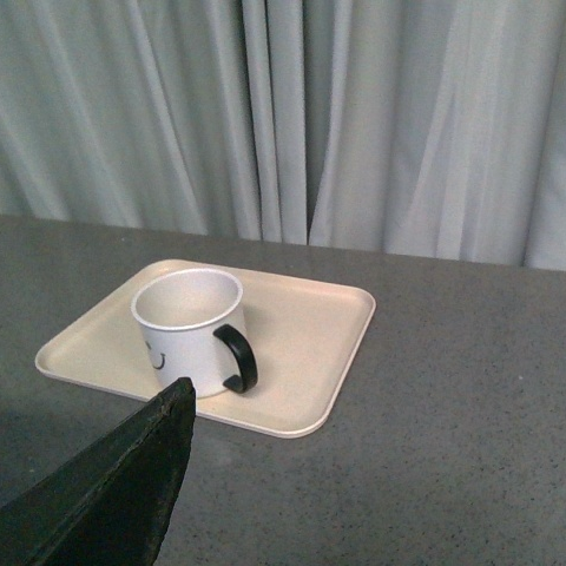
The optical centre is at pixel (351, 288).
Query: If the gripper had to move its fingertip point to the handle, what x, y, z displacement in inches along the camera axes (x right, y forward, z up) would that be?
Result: (-4.2, 12.3, -2.4)
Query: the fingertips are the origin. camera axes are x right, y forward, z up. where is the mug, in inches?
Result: (-6.6, 14.1, 0.0)
